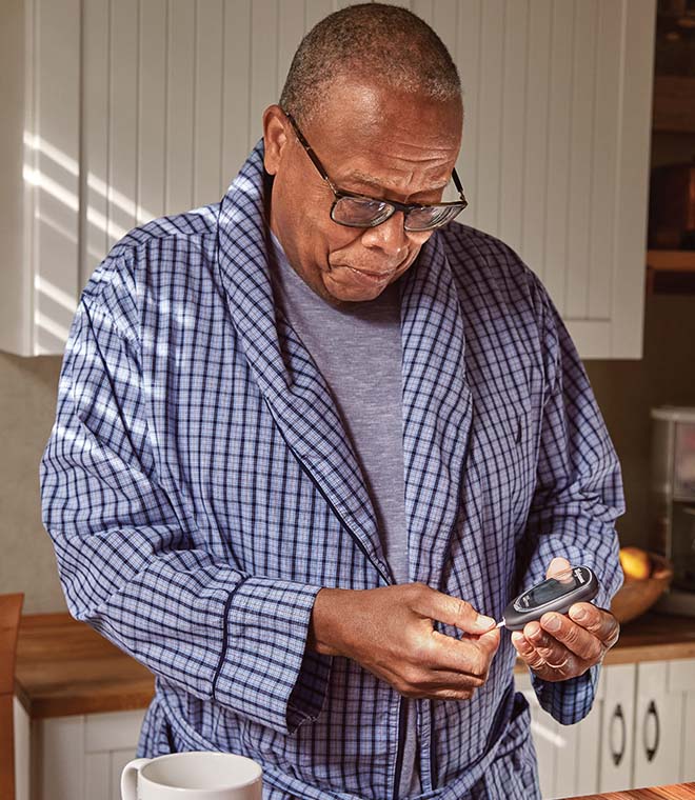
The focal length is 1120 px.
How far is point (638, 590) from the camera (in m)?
2.113
